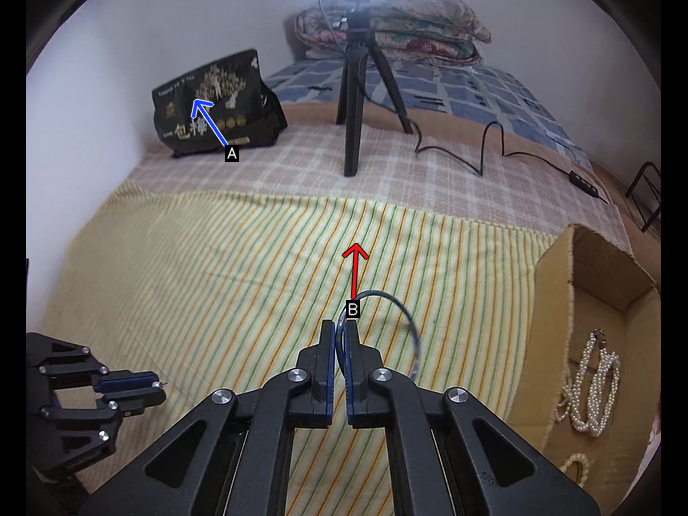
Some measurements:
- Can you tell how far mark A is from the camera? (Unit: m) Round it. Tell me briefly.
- 0.27 metres, roughly.
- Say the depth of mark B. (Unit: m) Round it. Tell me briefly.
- About 0.21 metres from the camera.
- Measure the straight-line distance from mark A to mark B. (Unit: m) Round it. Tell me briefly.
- Looks like 0.34 metres.
